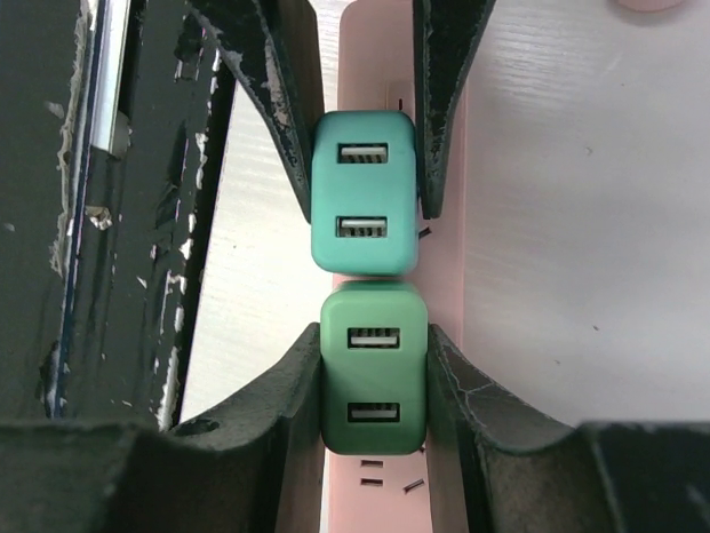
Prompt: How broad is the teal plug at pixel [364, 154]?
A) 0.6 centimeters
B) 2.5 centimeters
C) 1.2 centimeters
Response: B

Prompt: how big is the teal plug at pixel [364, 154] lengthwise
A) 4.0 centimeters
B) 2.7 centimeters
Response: A

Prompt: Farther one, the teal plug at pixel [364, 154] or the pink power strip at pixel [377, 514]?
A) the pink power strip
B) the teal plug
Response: A

